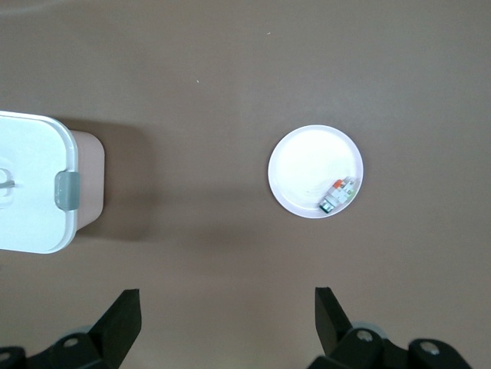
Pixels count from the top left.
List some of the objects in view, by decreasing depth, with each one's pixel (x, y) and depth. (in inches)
white plate: [306, 162]; 23.6 in
white plastic container: [51, 175]; 19.4 in

